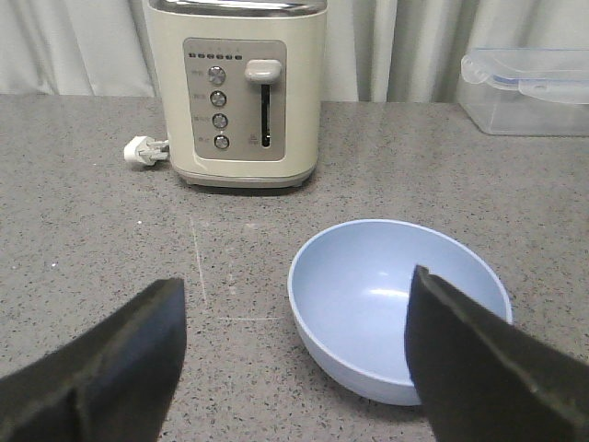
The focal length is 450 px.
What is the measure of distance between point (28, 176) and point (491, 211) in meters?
0.47

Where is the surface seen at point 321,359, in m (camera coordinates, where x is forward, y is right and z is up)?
(0.251, 0.015, -0.088)

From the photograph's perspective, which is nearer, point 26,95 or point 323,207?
point 323,207

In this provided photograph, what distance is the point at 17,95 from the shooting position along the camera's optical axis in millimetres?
645

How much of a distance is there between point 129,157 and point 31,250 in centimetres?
13.4

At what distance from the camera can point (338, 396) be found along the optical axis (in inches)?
10.97

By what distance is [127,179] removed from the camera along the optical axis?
473 mm

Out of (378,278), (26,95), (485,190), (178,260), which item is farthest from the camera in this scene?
(26,95)

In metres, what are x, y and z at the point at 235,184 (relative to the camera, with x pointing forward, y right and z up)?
(0.439, -0.059, 0.015)

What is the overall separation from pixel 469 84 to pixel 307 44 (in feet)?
1.01

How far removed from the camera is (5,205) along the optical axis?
431mm

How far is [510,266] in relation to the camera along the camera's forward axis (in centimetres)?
37.8

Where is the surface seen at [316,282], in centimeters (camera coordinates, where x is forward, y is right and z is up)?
(31.6, 1.5, -5.7)

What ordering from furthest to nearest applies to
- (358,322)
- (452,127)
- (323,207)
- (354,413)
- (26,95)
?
1. (26,95)
2. (452,127)
3. (323,207)
4. (358,322)
5. (354,413)

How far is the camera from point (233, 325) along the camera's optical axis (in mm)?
320

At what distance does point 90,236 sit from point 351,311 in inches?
9.27

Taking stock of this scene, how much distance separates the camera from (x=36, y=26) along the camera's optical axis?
0.60m

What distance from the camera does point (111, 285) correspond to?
1.143 ft

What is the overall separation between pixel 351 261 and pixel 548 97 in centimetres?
35.9

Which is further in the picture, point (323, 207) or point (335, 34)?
point (335, 34)

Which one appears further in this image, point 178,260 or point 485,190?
point 485,190

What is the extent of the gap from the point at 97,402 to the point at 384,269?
0.29 meters

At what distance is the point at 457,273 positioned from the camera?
314mm
